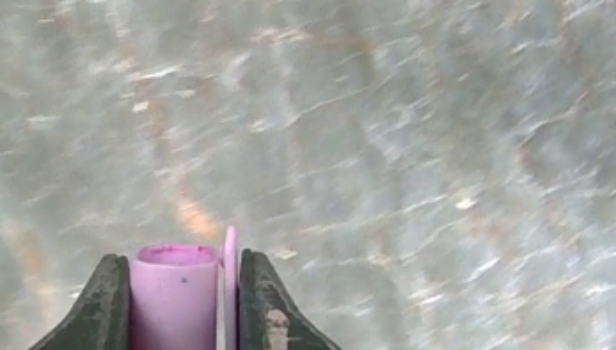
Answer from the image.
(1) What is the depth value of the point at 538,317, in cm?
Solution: Roughly 27.1 cm.
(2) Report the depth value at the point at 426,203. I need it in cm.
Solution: Roughly 26.8 cm from the viewpoint.
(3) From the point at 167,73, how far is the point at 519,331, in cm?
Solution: It's about 15.4 cm.
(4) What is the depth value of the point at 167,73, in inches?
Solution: The depth is 11.1 in.
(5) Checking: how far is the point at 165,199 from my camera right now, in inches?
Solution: It's roughly 12.0 in from the lens.
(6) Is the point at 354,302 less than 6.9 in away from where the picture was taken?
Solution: Nope.
